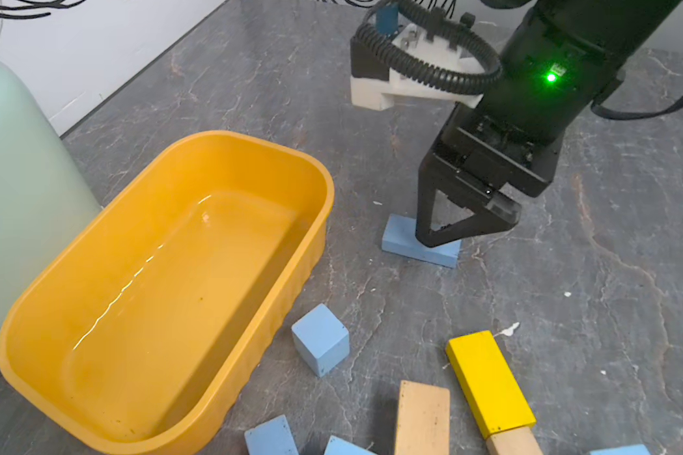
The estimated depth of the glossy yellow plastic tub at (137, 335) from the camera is 0.345 metres.
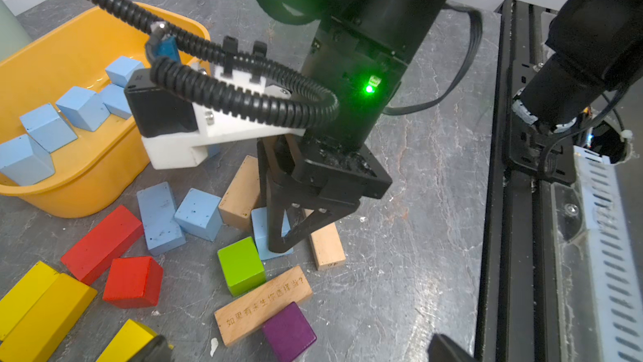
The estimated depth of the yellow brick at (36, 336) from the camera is 0.198 metres.
